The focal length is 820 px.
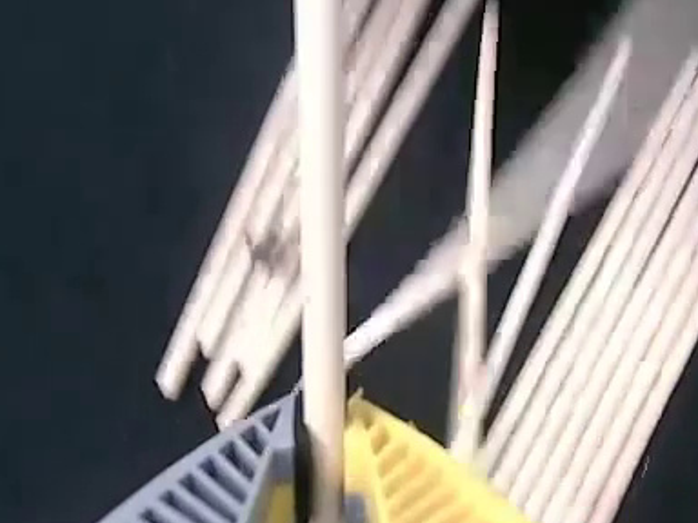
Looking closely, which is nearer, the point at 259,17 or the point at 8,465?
the point at 8,465

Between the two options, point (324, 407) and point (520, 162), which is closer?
point (324, 407)

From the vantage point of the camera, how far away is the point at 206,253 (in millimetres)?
291

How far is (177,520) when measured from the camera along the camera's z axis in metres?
0.101

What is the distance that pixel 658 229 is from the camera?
278 millimetres

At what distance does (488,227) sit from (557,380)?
5.8 cm

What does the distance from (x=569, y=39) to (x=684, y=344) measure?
12.3 centimetres

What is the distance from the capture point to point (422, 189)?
11.54 inches

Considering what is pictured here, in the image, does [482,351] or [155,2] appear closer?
[482,351]

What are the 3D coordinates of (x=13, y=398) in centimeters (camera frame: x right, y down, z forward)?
(-11.2, 4.6, 27.6)

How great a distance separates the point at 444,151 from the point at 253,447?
7.62 inches

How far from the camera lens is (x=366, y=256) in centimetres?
28.4

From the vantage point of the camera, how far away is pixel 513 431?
0.253 m

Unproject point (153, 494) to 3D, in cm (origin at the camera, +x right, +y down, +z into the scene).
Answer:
(-2.5, 3.0, 10.5)

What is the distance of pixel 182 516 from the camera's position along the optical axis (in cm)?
10.4

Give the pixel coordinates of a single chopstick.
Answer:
[320,140]

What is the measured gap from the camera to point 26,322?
287 millimetres

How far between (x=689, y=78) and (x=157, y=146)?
0.641ft
